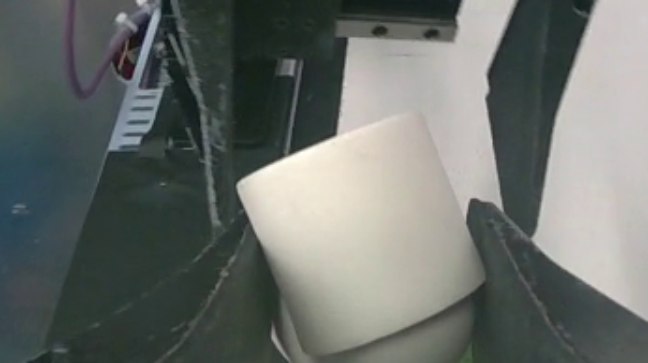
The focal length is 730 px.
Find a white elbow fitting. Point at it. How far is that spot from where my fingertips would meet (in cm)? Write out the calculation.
Where the fingertips would meet: pixel (375, 222), depth ≈ 14.9 cm
White elbow fitting: pixel (356, 219), depth ≈ 11.2 cm
Forward = object depth − fingertip depth = 11.2 − 14.9 = -3.7 cm
Right of the fingertips ≈ -0.2 cm
Down from the fingertips ≈ -0.5 cm
Total distance = √(forward² + right² + down²) = √((-3.7)² + (-0.2)² + (-0.5)²) = 3.7 cm
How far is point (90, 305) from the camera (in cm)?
44.9
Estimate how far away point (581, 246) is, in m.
0.446
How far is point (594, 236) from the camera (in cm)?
44.9
